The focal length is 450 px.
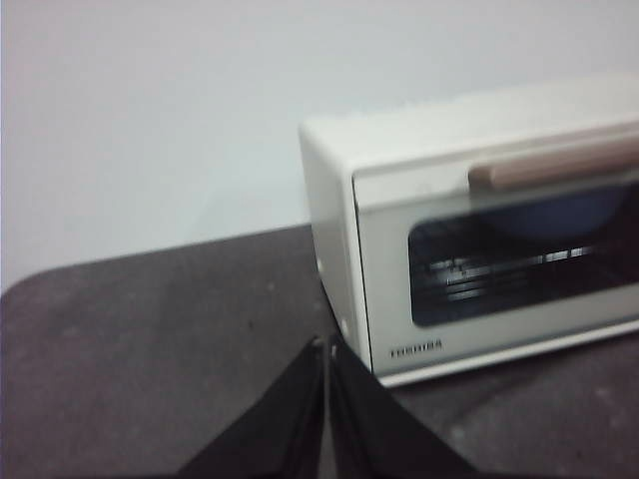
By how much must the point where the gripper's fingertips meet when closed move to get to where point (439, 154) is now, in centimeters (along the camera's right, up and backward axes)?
(6.5, 8.0, -14.1)

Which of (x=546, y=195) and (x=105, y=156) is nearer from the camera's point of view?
(x=546, y=195)

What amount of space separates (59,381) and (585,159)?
441 mm

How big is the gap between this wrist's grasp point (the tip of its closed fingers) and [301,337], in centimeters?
32.4

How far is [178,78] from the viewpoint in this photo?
0.618 metres

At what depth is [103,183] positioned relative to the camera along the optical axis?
65.6 cm

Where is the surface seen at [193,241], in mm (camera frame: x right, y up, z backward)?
(-210, -3, -712)

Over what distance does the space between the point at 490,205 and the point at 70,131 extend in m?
0.579

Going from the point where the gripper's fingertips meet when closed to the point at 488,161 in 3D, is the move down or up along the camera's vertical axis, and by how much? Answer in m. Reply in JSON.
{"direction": "up", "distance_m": 0.077}

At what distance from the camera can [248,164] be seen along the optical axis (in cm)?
67.6

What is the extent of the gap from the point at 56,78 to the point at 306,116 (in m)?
0.333

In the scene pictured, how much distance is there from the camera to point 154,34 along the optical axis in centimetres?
59.3

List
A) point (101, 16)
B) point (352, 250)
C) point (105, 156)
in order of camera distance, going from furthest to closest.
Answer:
1. point (105, 156)
2. point (101, 16)
3. point (352, 250)

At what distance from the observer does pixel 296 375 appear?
0.095m

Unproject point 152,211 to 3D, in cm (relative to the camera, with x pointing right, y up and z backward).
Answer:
(-26.2, 4.4, -68.3)

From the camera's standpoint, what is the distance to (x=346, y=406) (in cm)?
8.4

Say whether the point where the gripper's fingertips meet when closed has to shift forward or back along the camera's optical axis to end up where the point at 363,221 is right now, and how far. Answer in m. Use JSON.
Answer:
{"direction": "forward", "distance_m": 0.155}

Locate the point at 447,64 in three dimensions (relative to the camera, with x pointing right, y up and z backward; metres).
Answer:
(0.174, 0.253, -0.655)

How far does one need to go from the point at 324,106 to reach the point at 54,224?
43.1 centimetres

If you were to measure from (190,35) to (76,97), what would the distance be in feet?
0.574

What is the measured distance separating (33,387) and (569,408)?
0.430m

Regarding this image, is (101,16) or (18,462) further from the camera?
(101,16)

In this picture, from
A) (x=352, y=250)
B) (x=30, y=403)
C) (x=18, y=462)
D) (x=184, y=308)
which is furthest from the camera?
(x=184, y=308)

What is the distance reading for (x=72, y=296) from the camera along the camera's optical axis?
51.4 cm

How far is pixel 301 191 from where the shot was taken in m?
0.703

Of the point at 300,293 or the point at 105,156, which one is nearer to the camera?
the point at 300,293

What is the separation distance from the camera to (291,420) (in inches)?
3.07
